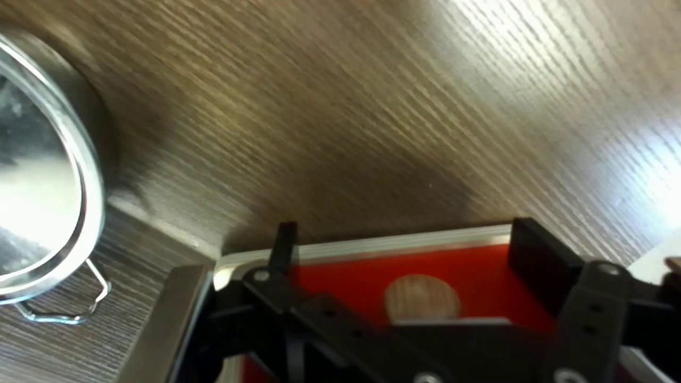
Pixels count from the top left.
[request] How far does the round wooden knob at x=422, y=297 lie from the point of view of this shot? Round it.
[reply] 0.15 meters
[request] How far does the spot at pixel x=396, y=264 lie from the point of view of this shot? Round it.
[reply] 0.17 meters
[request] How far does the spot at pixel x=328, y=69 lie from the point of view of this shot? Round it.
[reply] 0.15 meters
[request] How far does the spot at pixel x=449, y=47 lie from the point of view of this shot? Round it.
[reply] 0.15 meters
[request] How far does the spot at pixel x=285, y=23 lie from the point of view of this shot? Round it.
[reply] 0.14 meters
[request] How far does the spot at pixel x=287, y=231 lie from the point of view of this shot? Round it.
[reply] 0.14 meters
